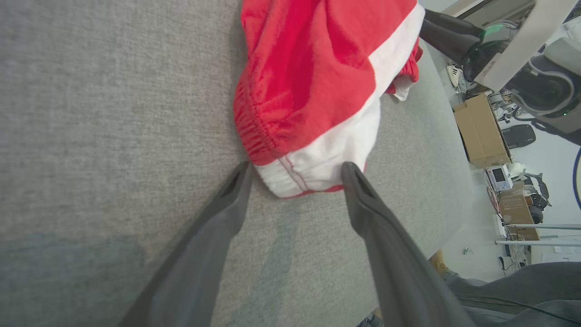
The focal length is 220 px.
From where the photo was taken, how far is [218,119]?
10.4cm

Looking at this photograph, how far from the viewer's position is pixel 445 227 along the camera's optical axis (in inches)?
11.81

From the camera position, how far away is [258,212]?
4.33 inches

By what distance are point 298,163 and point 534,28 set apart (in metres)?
0.224

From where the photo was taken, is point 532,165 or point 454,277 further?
point 532,165

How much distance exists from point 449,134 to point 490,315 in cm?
53.2

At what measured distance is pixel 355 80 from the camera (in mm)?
103

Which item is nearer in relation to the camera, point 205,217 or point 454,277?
point 205,217

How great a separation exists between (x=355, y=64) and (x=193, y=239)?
0.340ft

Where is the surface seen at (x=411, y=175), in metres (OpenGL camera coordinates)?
(0.129, -0.020, -0.235)

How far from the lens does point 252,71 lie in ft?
0.324

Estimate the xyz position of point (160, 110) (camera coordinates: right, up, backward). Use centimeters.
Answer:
(-5.2, 1.9, -8.9)

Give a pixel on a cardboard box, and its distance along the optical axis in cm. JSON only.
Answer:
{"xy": [480, 129], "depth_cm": 196.7}

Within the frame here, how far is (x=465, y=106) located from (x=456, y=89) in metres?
0.748

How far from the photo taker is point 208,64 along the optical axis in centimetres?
10.6

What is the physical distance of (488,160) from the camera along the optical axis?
1983 millimetres

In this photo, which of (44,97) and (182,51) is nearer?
(44,97)

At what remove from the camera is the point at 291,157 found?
0.097 meters
